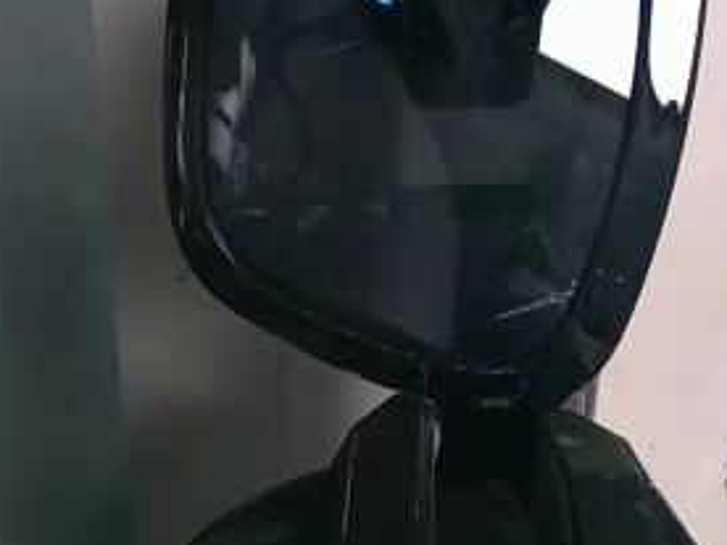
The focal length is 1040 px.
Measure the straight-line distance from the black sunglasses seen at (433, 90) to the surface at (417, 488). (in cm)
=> 4.1 cm
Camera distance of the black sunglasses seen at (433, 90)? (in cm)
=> 11.0 cm
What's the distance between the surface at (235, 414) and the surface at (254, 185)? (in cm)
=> 7.6 cm
